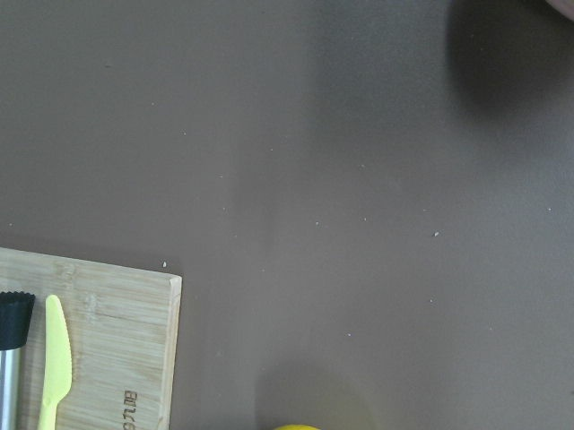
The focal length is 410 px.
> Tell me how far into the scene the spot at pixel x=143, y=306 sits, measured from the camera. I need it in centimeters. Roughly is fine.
30 centimeters.
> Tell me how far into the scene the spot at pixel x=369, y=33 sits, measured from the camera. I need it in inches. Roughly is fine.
11 inches.
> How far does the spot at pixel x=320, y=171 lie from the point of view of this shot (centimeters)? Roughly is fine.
29 centimeters.
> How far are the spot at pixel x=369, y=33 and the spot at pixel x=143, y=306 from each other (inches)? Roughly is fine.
10 inches.
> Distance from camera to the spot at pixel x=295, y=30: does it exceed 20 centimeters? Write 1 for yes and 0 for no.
1
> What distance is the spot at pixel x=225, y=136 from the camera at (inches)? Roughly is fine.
12 inches.
